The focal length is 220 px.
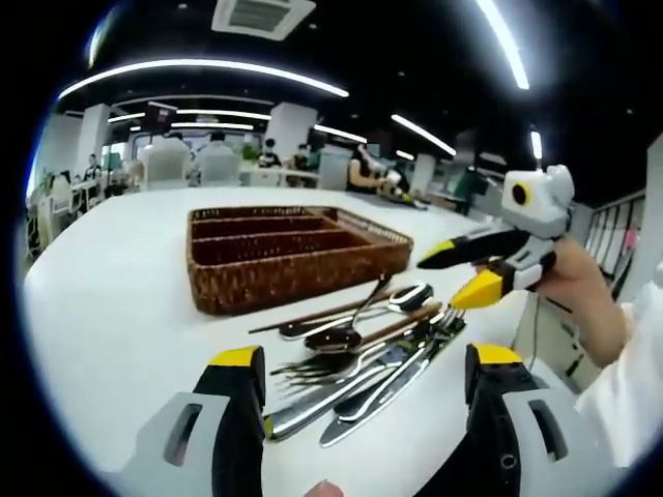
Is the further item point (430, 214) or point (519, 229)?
point (430, 214)

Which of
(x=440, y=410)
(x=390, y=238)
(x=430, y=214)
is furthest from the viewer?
(x=430, y=214)

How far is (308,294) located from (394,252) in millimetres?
151

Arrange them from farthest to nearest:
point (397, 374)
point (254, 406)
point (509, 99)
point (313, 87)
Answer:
point (313, 87)
point (509, 99)
point (397, 374)
point (254, 406)

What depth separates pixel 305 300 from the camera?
237 mm

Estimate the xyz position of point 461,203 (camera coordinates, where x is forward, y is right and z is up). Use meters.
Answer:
(1.704, 0.914, 0.446)

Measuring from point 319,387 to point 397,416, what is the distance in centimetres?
6.0

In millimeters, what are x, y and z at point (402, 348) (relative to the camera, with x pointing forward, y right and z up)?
(193, 45, -89)

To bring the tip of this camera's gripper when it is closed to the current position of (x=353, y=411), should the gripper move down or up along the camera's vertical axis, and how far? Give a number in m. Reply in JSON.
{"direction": "down", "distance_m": 0.055}

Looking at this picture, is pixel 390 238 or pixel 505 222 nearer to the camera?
pixel 505 222

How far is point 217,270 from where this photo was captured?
0.548ft

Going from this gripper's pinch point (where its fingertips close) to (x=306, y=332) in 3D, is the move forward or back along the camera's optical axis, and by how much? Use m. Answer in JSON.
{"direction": "forward", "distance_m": 0.066}

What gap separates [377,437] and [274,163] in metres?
3.57

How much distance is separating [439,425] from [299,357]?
0.401 ft

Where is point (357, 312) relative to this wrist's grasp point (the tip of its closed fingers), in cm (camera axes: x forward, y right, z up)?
(11.2, 0.5, -1.2)

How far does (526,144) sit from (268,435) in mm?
4805

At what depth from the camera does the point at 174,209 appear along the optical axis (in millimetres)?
459

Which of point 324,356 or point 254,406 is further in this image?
point 324,356

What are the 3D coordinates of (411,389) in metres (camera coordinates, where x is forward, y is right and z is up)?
(0.147, 0.045, -0.107)

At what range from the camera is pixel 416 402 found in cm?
13.5

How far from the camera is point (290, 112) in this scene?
349.2 centimetres

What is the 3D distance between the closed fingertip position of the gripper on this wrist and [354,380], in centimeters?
5.2

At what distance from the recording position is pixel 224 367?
2.92 inches

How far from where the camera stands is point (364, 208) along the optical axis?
88.3 cm

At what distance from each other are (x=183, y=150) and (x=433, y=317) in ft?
7.79

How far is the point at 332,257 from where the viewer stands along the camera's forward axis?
0.835 feet

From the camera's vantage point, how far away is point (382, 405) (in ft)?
0.43
